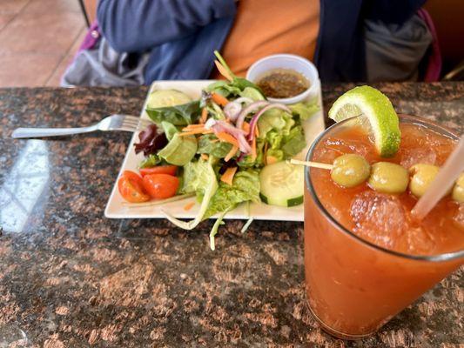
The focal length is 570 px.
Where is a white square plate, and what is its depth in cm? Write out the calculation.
Position in the image: (179, 205)
Edge pixels: (115, 181), (324, 127)
Span in pixels = √((324 - 115)² + (181 - 127)²) = 216 px
Actual span ≈ 19.0 cm
Distance = focal length · actual span / span in pixels = 570 · 19.0 / 216 = 50.1 cm
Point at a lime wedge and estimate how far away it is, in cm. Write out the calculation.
Position in the image: (373, 114)
Edge pixels: (346, 92), (399, 142)
Span in pixels = √((399 - 346)² + (142 - 92)²) = 73 px
Actual span ≈ 4.5 cm
Distance = focal length · actual span / span in pixels = 570 · 4.5 / 73 = 35.1 cm
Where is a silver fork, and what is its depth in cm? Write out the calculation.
Position in the image: (100, 126)
Edge pixels: (11, 135), (149, 121)
Span in pixels = √((149 - 11)² + (135 - 121)²) = 139 px
Actual span ≈ 14.2 cm
Distance = focal length · actual span / span in pixels = 570 · 14.2 / 139 = 58.2 cm
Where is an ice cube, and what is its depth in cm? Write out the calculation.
Position in the image: (378, 217)
Edge pixels: (356, 195), (399, 238)
Span in pixels = √((399 - 356)² + (238 - 195)²) = 61 px
Actual span ≈ 3.5 cm
Distance = focal length · actual span / span in pixels = 570 · 3.5 / 61 = 32.7 cm
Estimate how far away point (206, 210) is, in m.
0.49
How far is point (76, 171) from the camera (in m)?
0.55
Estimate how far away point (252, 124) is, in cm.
56.3
